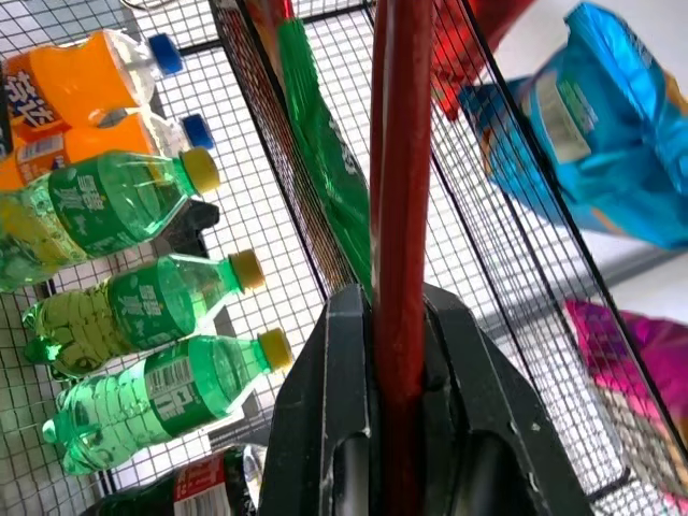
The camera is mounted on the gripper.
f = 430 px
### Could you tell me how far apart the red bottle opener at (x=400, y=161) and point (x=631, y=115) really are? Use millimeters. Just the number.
188

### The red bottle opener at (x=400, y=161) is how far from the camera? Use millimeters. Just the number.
58

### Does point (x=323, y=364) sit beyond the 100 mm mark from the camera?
No

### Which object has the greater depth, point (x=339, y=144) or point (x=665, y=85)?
point (x=665, y=85)

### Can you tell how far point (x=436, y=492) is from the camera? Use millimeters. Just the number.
61

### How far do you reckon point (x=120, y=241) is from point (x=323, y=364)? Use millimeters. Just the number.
225

